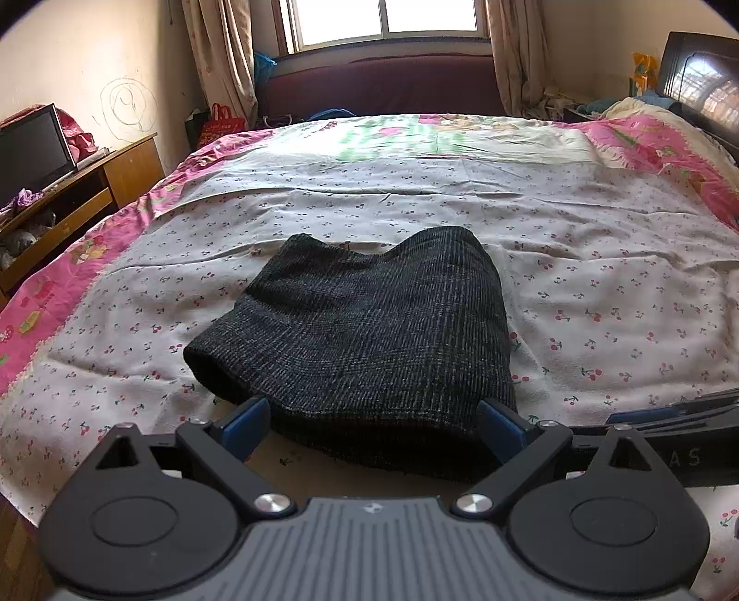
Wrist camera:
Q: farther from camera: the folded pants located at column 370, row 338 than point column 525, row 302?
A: no
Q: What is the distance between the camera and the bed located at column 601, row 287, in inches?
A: about 12.0 in
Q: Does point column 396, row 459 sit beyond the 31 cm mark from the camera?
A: no
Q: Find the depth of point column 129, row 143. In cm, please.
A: about 154.3 cm
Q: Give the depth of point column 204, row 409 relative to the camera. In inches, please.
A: about 9.5 in
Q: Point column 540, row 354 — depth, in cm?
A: about 25.9 cm
